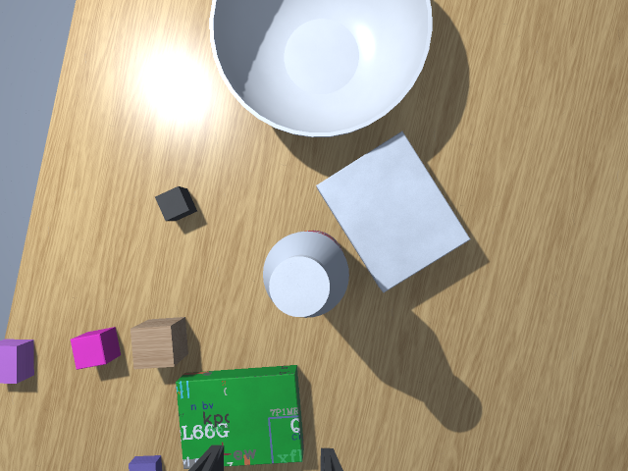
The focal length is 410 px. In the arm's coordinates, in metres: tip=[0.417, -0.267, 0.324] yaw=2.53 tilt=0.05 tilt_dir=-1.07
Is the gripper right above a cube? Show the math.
Cube: at (176, 203)
Going straight down, the gripper lands at: (313, 299)
Gap right in the picture ~ -0.119 m
Gap up in the picture ~ 0.083 m
Picture right, in the arm's axes = (cos(yaw), sin(yaw)) = (cos(2.53), sin(2.53)) = (-0.819, 0.574)
Picture up, in the arm's axes = (-sin(yaw), cos(yaw)) = (-0.574, -0.819)
Move = gap right * picture right + gap up * picture up = -0.119 * (-0.819, 0.574) + 0.083 * (-0.574, -0.819) = (0.050, -0.136) m
Goal = tip + move = (0.417, -0.267) + (0.050, -0.136) = (0.467, -0.403) m
Length of the move = sqrt(0.050**2 + (-0.136)**2) = 0.145 m
Lined up (within 0.02 m)? 0.145 >= 0.02, so no
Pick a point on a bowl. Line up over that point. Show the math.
Bowl: at (320, 59)
Going straight down, the gripper lands at: (313, 299)
Gap right in the picture ~ 0.000 m
Gap up in the picture ~ 0.215 m
Picture right, in the arm's axes = (cos(yaw), sin(yaw)) = (cos(2.53), sin(2.53)) = (-0.819, 0.574)
Picture up, in the arm's axes = (-sin(yaw), cos(yaw)) = (-0.574, -0.819)
Move = gap right * picture right + gap up * picture up = 0.000 * (-0.819, 0.574) + 0.215 * (-0.574, -0.819) = (-0.123, -0.176) m
Goal = tip + move = (0.417, -0.267) + (-0.123, -0.176) = (0.294, -0.443) m
Length of the move = sqrt((-0.123)**2 + (-0.176)**2) = 0.215 m
Already lined up (within 0.02 m)? 0.215 >= 0.02, so no
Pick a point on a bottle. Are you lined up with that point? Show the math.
Bottle: at (306, 275)
Going straight down, the gripper lands at: (313, 299)
Gap right in the picture ~ 0.003 m
Gap up in the picture ~ 0.043 m
Picture right, in the arm's axes = (cos(yaw), sin(yaw)) = (cos(2.53), sin(2.53)) = (-0.819, 0.574)
Picture up, in the arm's axes = (-sin(yaw), cos(yaw)) = (-0.574, -0.819)
Move = gap right * picture right + gap up * picture up = 0.003 * (-0.819, 0.574) + 0.043 * (-0.574, -0.819) = (-0.027, -0.033) m
Goal = tip + move = (0.417, -0.267) + (-0.027, -0.033) = (0.390, -0.300) m
Length of the move = sqrt((-0.027)**2 + (-0.033)**2) = 0.043 m
Lined up (within 0.02 m)? 0.043 >= 0.02, so no
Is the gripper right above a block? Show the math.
Block: at (159, 342)
Going straight down, the gripper lands at: (313, 299)
Gap right in the picture ~ -0.127 m
Gap up in the picture ~ -0.035 m
Picture right, in the arm's axes = (cos(yaw), sin(yaw)) = (cos(2.53), sin(2.53)) = (-0.819, 0.574)
Picture up, in the arm's axes = (-sin(yaw), cos(yaw)) = (-0.574, -0.819)
Move = gap right * picture right + gap up * picture up = -0.127 * (-0.819, 0.574) + (-0.035) * (-0.574, -0.819) = (0.124, -0.044) m
Goal = tip + move = (0.417, -0.267) + (0.124, -0.044) = (0.541, -0.311) m
Length of the move = sqrt(0.124**2 + (-0.044)**2) = 0.132 m
Lined up (within 0.02 m)? 0.132 >= 0.02, so no
